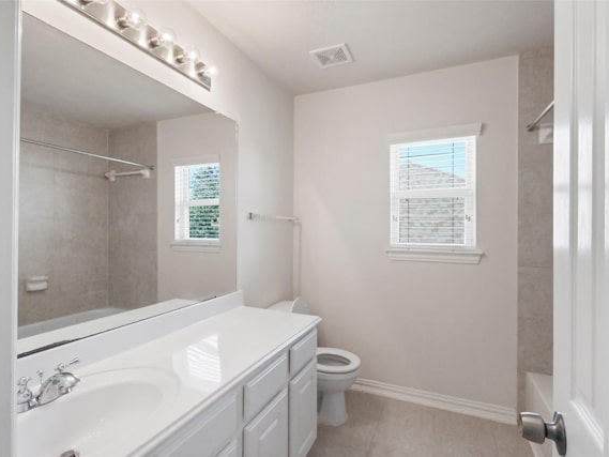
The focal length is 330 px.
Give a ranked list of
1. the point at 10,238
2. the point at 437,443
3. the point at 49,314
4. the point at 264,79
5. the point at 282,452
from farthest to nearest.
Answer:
the point at 264,79 → the point at 437,443 → the point at 282,452 → the point at 49,314 → the point at 10,238

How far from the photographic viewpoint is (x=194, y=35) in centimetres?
175

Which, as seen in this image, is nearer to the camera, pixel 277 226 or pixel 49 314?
pixel 49 314

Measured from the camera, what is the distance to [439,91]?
8.17ft

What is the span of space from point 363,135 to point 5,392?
267 centimetres

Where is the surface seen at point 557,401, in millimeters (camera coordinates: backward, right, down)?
(-710, 534, 367)

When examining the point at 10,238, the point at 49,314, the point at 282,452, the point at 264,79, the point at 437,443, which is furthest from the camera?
the point at 264,79

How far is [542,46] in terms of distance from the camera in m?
2.18

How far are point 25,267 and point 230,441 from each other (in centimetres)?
91

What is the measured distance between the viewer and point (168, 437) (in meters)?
0.84

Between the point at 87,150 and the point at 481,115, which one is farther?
the point at 481,115

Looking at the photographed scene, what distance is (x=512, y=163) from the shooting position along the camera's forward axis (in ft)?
7.59

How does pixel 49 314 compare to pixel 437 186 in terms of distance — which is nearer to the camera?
pixel 49 314

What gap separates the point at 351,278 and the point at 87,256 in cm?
196

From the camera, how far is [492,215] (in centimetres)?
236

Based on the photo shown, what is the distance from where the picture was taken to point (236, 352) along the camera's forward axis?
135cm

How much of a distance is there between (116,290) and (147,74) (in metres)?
0.97

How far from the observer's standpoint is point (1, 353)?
0.32 m

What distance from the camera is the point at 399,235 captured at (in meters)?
2.64

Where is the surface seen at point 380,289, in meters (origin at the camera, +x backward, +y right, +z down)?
(-2.65, 0.61, 0.49)

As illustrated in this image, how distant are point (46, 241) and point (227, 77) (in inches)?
55.5

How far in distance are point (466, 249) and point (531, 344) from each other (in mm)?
736

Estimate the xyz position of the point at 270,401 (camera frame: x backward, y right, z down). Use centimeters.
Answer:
(-139, -15, 74)
